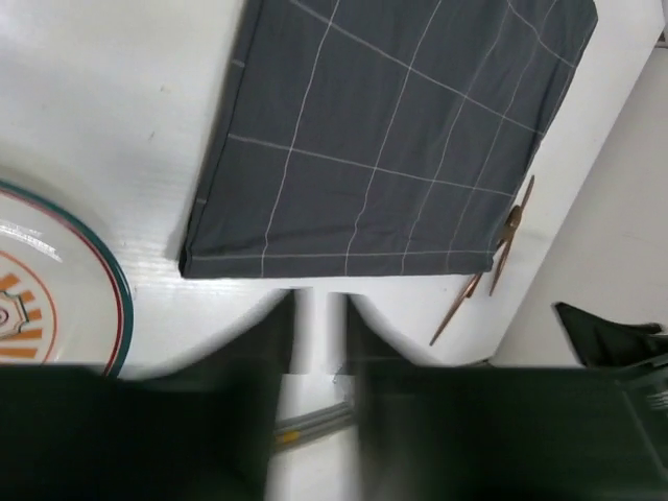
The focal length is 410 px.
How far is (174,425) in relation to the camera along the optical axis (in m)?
0.044

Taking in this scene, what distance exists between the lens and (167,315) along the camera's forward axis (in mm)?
297

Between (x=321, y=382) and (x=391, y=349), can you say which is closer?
(x=391, y=349)

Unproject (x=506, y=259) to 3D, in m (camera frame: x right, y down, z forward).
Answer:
(0.288, 0.008, 0.683)

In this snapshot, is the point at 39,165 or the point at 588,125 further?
the point at 588,125

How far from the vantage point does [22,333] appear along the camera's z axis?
9.24 inches

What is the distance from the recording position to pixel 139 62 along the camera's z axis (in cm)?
21.5

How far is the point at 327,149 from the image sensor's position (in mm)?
326

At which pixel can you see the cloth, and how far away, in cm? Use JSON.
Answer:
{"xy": [397, 146], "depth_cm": 37.8}

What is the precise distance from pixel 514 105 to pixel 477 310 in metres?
0.356

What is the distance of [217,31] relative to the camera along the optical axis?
234mm

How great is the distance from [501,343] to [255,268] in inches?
31.09

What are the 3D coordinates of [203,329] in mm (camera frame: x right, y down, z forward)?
(-104, 59, 324)

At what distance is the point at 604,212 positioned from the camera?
834mm

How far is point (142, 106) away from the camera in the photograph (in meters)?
0.226

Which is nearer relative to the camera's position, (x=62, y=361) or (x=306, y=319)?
(x=62, y=361)

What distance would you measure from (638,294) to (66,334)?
3.046 feet

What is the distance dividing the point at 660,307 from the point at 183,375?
0.948 meters
